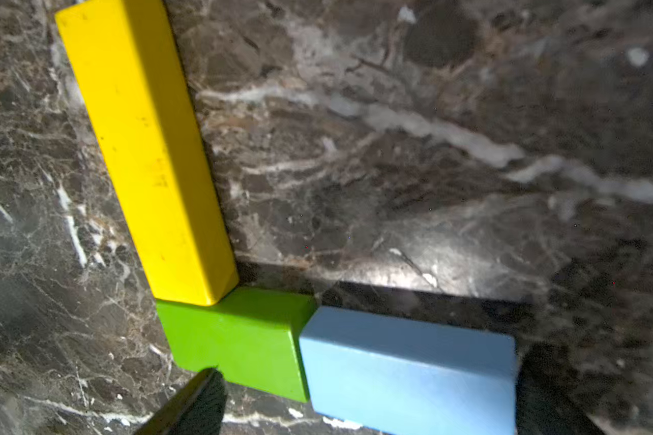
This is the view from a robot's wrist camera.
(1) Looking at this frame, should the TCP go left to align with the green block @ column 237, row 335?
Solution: yep
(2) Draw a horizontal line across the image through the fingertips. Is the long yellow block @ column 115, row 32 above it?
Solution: yep
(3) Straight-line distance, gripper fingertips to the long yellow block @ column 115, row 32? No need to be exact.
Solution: around 11 centimeters
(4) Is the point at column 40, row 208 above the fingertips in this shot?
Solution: yep
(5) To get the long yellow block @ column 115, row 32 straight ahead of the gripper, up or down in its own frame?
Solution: up
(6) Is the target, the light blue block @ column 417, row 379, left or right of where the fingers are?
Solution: right
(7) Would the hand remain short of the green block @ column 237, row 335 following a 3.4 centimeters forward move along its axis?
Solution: nope
